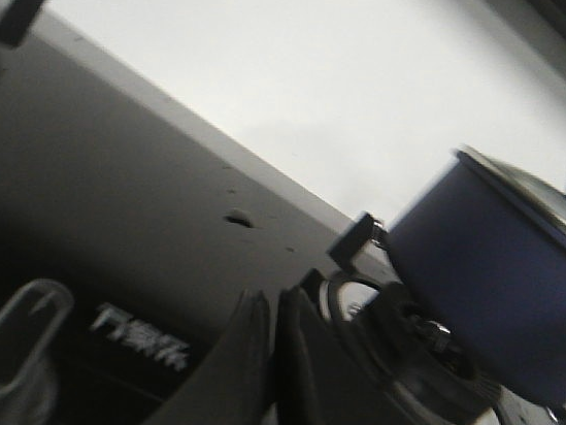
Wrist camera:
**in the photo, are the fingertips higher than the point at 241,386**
Yes.

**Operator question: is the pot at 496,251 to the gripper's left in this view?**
no

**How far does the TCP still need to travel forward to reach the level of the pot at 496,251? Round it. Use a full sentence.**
Counting only the direction the gripper points, the pot at 496,251 is ahead of the jaw tips by 16 centimeters.

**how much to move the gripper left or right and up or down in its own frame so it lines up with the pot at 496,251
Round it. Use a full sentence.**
To center the pot at 496,251 on the tool axis, the gripper moves 13 centimeters right and 7 centimeters down.

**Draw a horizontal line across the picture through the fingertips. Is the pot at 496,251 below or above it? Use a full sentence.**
In the picture, the pot at 496,251 is above the fingertips.

